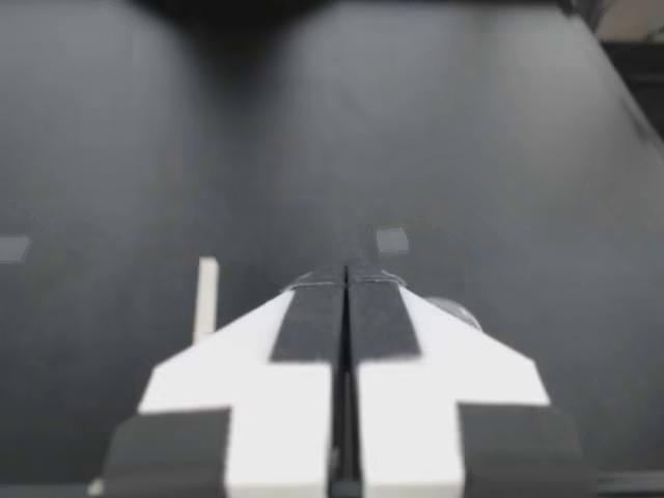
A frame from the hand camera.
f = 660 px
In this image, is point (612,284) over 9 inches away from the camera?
yes

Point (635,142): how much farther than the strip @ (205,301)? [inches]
approximately 4.8 inches

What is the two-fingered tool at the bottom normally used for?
gripping and picking up objects

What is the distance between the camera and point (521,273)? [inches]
approximately 14.9 inches

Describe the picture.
A black and white gripper points out over a dark, flat surface with a thin pale strip, small light patches and a partly hidden round, shiny object on it.

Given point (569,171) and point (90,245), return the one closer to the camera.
point (90,245)

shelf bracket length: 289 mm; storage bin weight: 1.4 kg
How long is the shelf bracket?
The shelf bracket is 289 mm long.

